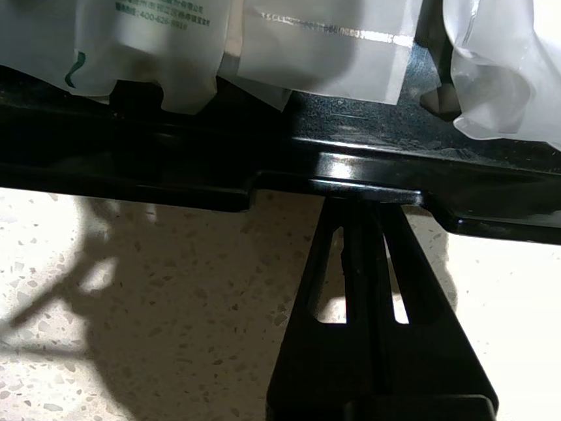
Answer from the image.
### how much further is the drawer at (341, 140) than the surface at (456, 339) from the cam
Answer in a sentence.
Depth difference is 5.8 cm.

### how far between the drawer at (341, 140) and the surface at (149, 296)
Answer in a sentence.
I'd say 9.0 cm.

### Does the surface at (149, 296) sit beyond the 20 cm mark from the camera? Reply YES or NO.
NO

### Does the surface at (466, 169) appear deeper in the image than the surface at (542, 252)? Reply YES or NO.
NO

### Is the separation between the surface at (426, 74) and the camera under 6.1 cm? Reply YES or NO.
NO

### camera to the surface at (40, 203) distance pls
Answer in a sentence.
It's roughly 14.8 cm from the lens.

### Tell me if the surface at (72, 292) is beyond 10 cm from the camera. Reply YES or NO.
YES

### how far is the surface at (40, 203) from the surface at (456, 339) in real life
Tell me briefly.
About 13.5 cm, straight-line.

